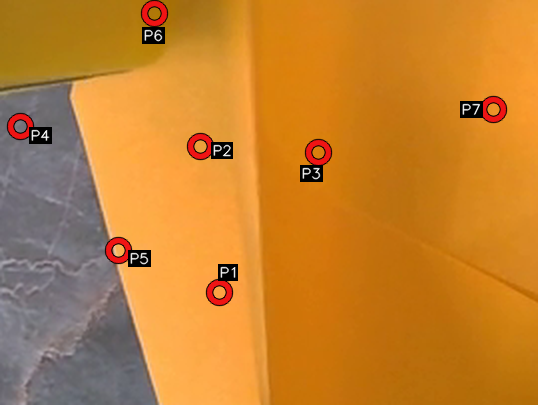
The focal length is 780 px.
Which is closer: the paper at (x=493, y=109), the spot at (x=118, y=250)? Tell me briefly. Going with the paper at (x=493, y=109).
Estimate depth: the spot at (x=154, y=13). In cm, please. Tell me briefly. 7.4 cm.
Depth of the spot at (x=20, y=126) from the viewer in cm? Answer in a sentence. The depth is 13.6 cm.
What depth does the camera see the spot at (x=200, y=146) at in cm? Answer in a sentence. The depth is 11.5 cm.
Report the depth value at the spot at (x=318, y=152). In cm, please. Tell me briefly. Maybe 10.4 cm.
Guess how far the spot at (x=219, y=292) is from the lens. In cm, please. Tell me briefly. About 11.2 cm.
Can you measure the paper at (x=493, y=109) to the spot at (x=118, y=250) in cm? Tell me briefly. Best guess: 6.1 cm.
